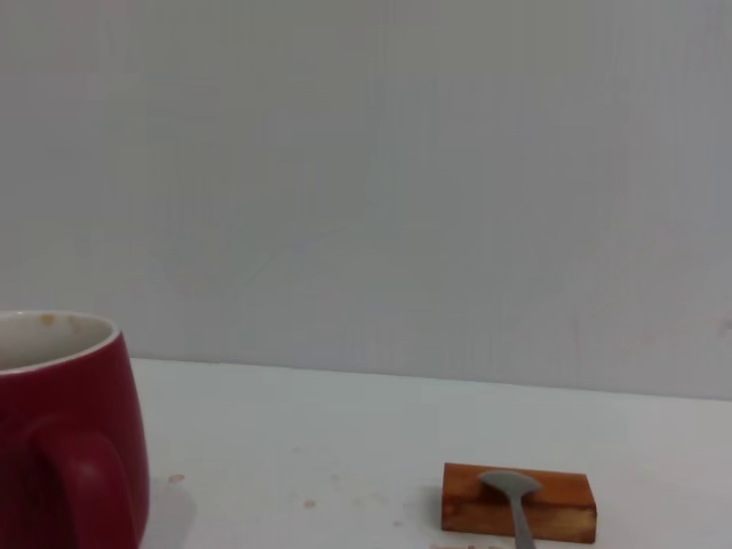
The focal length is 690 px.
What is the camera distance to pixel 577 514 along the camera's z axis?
27.3 cm

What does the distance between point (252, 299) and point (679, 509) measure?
11.07 inches

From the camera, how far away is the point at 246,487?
1.032 feet

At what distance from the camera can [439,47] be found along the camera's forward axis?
1.319 feet

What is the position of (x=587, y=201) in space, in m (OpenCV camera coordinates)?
(0.127, -0.044, 0.414)

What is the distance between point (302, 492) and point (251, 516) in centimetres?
2.8

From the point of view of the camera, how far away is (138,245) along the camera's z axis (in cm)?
46.6

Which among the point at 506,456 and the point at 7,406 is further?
the point at 506,456

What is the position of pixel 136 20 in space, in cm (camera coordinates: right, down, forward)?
(-14.4, -15.5, 42.4)

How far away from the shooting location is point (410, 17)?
0.400 meters

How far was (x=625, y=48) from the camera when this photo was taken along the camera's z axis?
0.388 metres

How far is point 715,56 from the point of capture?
38.3 centimetres

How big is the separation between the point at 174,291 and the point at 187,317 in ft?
0.066

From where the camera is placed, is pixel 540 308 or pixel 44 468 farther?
pixel 540 308

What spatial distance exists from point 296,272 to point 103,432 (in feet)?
0.802

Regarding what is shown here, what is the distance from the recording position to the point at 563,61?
395 millimetres

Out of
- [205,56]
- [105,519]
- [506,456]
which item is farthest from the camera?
[205,56]

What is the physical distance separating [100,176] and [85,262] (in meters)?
0.061

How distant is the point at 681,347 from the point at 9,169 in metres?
0.447

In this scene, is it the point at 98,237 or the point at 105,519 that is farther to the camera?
the point at 98,237

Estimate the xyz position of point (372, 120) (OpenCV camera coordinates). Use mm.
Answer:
(-1, -94, 420)

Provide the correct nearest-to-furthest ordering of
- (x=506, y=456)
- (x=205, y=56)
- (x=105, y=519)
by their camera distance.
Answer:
(x=105, y=519) < (x=506, y=456) < (x=205, y=56)

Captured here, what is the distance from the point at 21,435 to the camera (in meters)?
0.202
